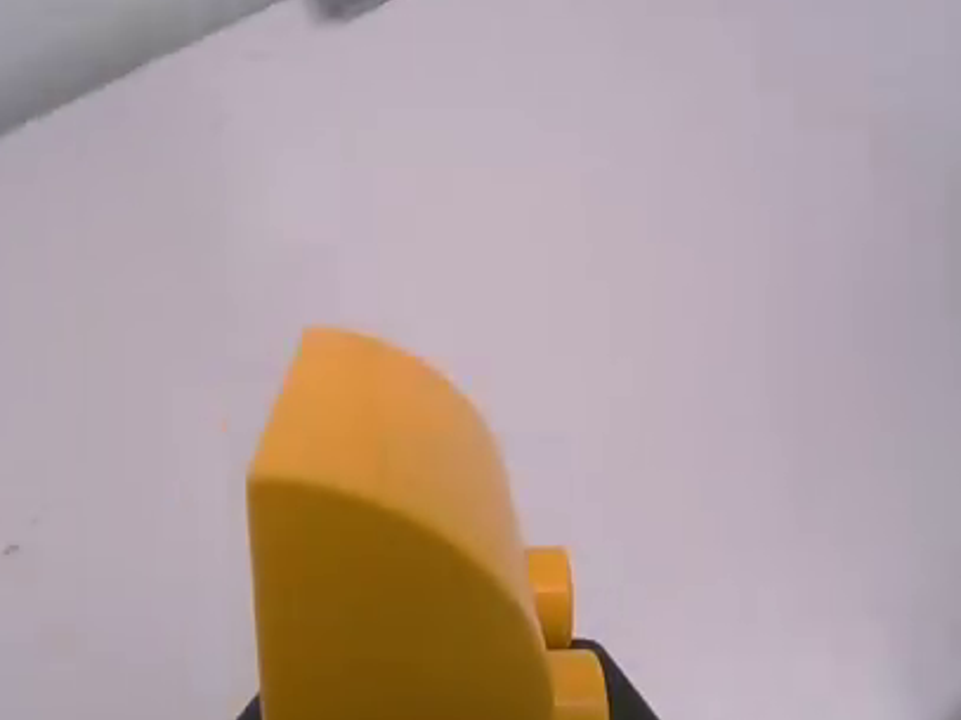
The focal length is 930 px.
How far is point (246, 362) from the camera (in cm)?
32.0
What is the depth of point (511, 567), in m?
0.071
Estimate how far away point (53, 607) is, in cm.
28.1
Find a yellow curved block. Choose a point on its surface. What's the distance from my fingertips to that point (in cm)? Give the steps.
Where the fingertips would meet: at (440, 700), depth ≈ 9.5 cm
Yellow curved block: at (402, 657), depth ≈ 6.8 cm
Ahead = object depth - fingertip depth = 6.8 - 9.5 = -2.7 cm
Right of the fingertips ≈ -0.3 cm
Down from the fingertips ≈ -1.3 cm
Total distance = √(ahead² + right² + down²) = √((-2.7)² + (-0.3)² + (-1.3)²) = 3.0 cm
